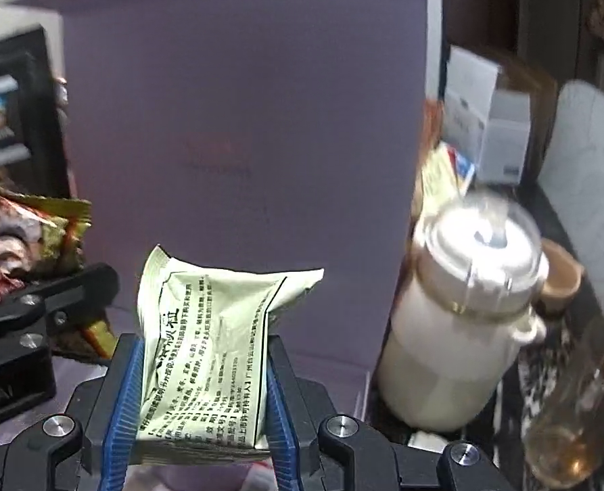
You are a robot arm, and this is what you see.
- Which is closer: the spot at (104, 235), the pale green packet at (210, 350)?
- The pale green packet at (210, 350) is nearer the lens.
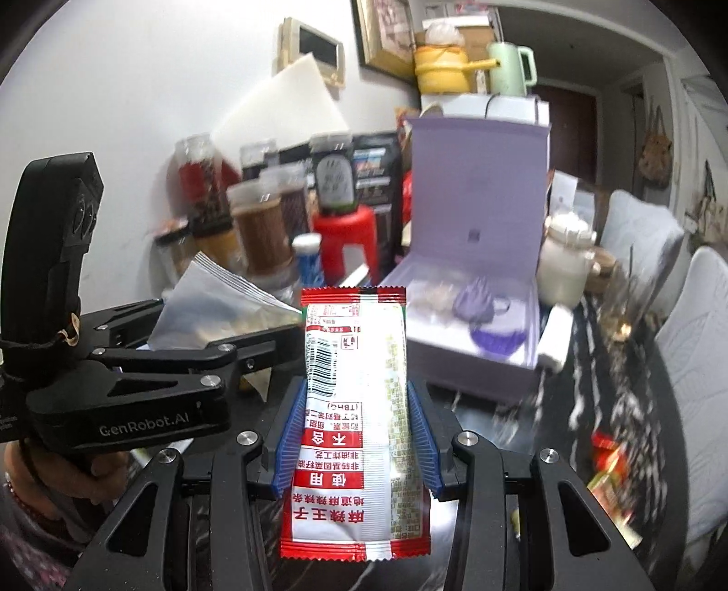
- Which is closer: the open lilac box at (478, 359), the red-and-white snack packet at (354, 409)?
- The red-and-white snack packet is nearer the lens.
